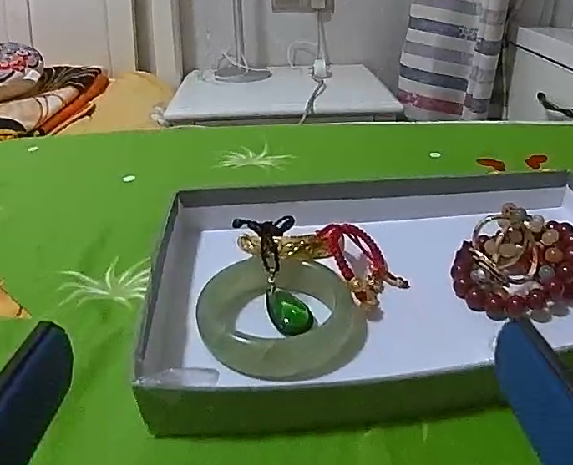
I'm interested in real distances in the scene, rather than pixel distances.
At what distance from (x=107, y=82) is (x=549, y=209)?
118.7 centimetres

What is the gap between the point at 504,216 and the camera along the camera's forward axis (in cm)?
28.4

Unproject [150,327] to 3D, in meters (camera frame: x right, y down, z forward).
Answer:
(-0.063, 0.045, 0.231)

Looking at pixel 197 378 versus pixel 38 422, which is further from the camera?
pixel 197 378

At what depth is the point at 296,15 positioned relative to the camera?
1369 millimetres

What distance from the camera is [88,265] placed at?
31.3 cm

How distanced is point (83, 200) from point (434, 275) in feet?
0.894

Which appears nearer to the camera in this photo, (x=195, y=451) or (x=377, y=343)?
(x=195, y=451)

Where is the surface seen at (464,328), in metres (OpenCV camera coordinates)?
(0.094, 0.052, 0.259)

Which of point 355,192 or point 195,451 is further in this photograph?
point 355,192

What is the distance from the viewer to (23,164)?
1.507 ft

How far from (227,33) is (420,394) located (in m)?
1.356

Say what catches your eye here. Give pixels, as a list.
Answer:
- black cord [269, 234]

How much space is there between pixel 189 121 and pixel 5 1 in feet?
2.512

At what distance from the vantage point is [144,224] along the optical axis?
360mm

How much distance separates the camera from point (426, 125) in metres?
0.527

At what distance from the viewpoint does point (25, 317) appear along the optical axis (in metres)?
0.266

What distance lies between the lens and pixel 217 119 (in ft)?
3.569
